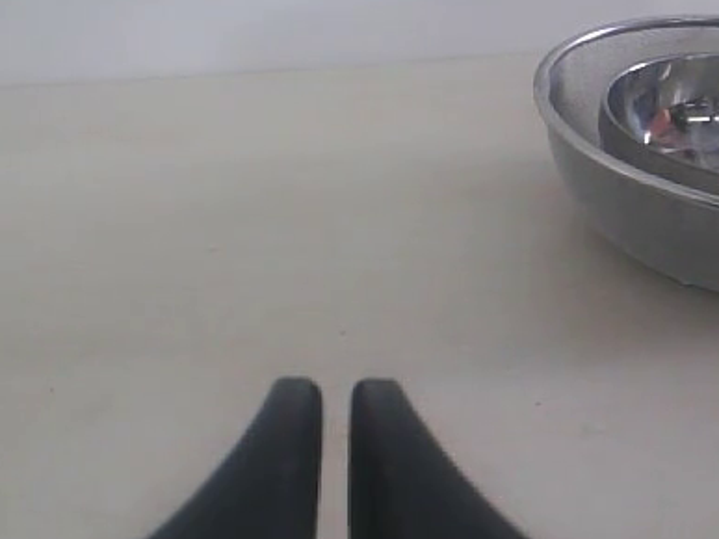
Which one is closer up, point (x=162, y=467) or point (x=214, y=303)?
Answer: point (x=162, y=467)
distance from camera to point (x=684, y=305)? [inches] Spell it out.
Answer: seventeen inches
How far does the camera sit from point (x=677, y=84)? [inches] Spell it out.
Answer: twenty inches
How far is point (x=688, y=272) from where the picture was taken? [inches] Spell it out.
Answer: sixteen inches
